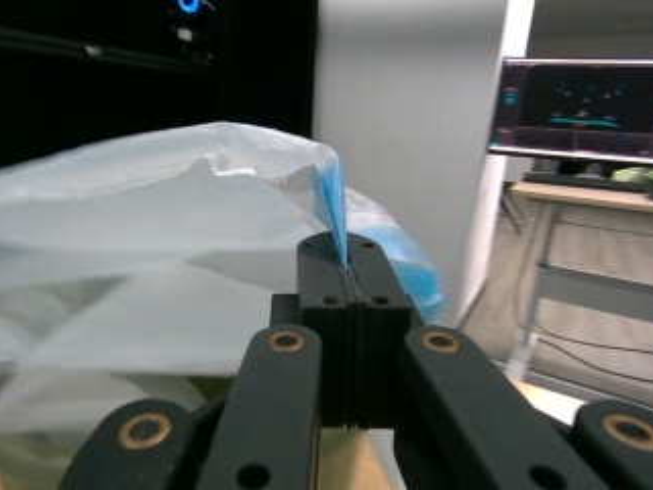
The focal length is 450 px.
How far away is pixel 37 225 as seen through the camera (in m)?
0.141

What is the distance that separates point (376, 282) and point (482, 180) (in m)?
1.793

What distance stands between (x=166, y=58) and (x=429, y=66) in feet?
3.169

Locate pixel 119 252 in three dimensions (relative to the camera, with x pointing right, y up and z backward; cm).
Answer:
(-6.7, -0.2, -14.0)

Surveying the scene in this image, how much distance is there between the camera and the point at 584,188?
153.5cm

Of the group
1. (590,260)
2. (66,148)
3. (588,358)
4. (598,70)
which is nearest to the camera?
(66,148)

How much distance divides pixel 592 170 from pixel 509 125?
0.357 m

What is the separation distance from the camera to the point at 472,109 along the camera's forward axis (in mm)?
1693

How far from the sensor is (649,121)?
1.571m

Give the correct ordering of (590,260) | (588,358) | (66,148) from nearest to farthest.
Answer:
1. (66,148)
2. (588,358)
3. (590,260)

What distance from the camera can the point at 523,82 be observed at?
1.670 meters

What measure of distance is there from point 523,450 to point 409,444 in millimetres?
26

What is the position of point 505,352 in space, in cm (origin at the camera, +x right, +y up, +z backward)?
(73.8, -44.5, -189.3)

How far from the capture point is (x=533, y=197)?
4.768ft

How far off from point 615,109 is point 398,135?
742mm

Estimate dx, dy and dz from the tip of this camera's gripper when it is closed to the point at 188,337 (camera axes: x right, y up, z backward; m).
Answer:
(-0.039, -0.019, -0.008)

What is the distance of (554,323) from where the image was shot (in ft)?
7.246

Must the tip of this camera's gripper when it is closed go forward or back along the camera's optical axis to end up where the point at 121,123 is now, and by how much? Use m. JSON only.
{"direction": "forward", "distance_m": 1.195}

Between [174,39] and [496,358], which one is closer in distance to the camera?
[174,39]

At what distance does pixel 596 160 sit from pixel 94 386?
1886mm

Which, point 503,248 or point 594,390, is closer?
point 594,390

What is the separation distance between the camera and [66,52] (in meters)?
1.051

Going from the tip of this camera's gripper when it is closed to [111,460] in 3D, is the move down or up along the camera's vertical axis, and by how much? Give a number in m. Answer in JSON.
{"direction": "down", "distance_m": 0.018}

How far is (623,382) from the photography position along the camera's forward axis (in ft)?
5.766

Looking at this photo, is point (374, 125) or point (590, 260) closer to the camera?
point (374, 125)

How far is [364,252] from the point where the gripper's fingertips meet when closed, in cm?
1.5

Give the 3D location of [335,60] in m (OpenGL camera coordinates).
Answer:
(0.036, 0.770, -1.849)
